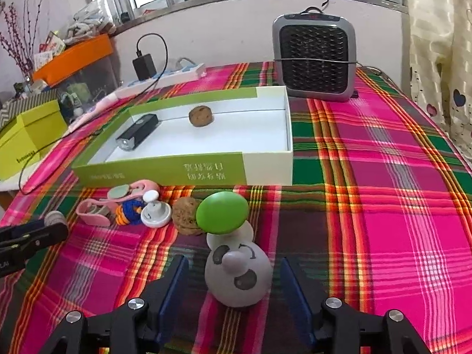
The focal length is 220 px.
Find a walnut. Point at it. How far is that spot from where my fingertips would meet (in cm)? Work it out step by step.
Where the fingertips would meet: pixel (234, 265), depth ≈ 12.9 cm
Walnut: pixel (200, 115), depth ≈ 25.9 cm
Forward = object depth − fingertip depth = 25.9 − 12.9 = 13.0 cm
Right of the fingertips ≈ -4.1 cm
Down from the fingertips ≈ -14.7 cm
Distance = √(forward² + right² + down²) = √(13.0² + (-4.1)² + (-14.7)²) = 20.0 cm
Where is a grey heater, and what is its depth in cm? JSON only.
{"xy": [315, 57], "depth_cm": 23.2}
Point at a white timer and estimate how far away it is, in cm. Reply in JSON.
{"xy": [155, 213], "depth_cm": 16.5}
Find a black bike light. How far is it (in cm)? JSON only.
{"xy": [137, 131], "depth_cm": 26.4}
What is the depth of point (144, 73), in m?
0.460
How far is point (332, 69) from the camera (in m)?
0.234
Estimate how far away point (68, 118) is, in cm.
51.0
